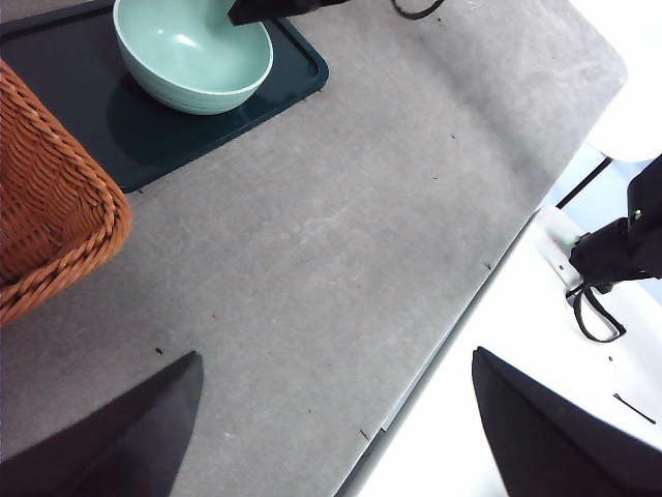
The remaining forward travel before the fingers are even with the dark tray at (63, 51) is 298 mm.
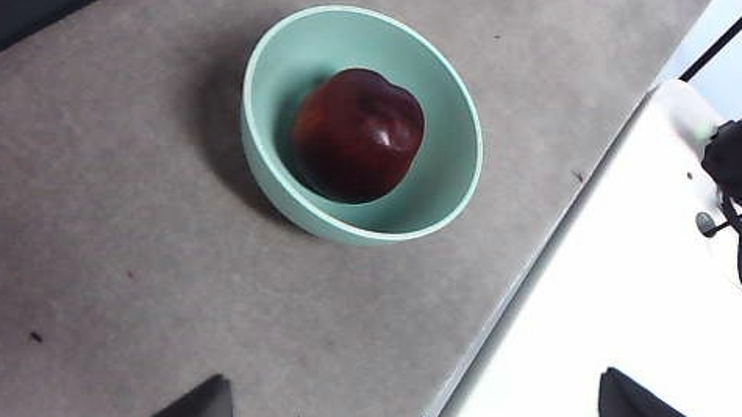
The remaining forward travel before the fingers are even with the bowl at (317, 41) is 257 mm.
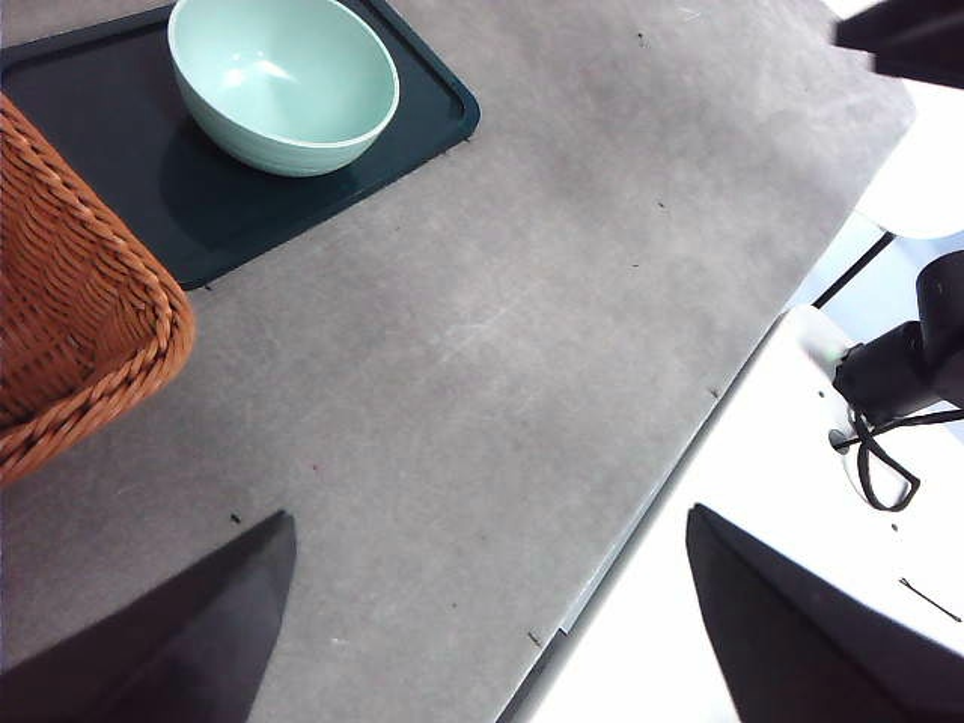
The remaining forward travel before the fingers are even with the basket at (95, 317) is 182 mm.
